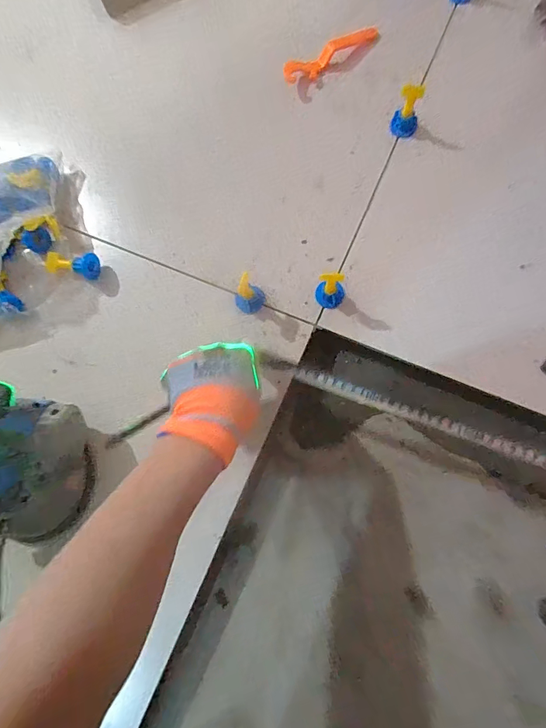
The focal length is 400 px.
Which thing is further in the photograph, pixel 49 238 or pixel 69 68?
pixel 69 68

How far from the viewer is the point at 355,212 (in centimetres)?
47.8

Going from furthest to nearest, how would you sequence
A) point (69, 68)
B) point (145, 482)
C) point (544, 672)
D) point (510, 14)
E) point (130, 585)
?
point (69, 68)
point (510, 14)
point (544, 672)
point (145, 482)
point (130, 585)

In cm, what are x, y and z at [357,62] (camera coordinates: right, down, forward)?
(11.0, -39.1, 51.6)

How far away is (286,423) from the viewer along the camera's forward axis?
1.487 feet

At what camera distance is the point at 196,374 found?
339 mm

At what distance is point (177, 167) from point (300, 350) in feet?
0.95

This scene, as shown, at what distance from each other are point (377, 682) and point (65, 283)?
566 millimetres

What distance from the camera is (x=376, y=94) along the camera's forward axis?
19.98 inches

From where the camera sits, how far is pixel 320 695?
42.0cm

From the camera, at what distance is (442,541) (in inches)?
16.96

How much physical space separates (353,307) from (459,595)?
1.075 feet

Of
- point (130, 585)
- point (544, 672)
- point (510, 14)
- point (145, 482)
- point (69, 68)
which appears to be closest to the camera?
point (130, 585)

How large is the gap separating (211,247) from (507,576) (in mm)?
496

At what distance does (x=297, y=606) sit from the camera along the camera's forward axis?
43.9 cm

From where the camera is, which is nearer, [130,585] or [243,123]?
[130,585]

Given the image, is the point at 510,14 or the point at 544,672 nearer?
the point at 544,672

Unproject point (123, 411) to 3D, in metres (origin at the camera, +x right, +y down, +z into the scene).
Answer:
(-0.170, 0.054, 0.454)

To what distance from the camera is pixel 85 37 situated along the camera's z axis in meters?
0.57

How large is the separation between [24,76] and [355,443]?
2.224ft

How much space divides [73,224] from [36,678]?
478 millimetres

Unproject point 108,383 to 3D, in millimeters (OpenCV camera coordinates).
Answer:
(-194, 23, 469)

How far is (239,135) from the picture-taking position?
0.51 m
